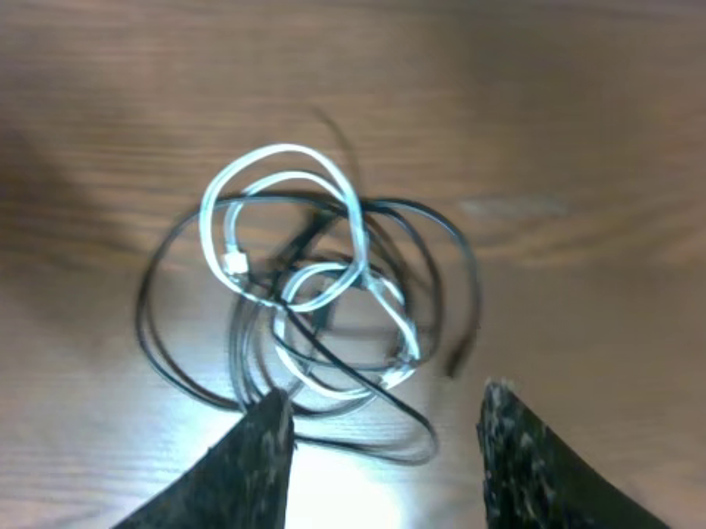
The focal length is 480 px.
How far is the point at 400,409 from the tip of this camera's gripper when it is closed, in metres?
0.29

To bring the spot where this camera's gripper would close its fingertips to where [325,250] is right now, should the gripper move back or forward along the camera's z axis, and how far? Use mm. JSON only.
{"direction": "forward", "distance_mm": 271}

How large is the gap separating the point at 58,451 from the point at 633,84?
52.6cm

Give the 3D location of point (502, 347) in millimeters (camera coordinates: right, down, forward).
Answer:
(117, 65, 366)

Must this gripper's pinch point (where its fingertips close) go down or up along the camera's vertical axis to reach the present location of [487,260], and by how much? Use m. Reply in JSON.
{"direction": "up", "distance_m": 0.037}

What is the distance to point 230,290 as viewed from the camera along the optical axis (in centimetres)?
36.7

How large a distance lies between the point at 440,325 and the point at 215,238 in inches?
7.23

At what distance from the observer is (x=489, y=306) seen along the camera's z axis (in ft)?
1.20

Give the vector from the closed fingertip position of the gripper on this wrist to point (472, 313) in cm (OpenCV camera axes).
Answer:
(8.8, 0.4, 27.1)

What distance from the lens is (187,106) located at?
1.193 feet

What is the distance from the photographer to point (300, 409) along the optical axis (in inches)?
14.57

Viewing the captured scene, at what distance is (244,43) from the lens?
0.36 meters

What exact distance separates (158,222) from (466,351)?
25.5 centimetres

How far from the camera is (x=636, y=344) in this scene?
1.197 ft

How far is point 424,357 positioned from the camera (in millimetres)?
368

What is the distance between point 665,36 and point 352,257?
0.30m

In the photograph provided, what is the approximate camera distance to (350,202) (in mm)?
362

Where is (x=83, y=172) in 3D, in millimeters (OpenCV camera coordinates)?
(-201, -69, 366)

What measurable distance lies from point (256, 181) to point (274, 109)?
0.184 feet

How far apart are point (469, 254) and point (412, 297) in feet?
0.18

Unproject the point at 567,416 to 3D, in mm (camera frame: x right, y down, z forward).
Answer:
(169, 120, 368)

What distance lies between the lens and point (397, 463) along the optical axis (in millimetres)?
371
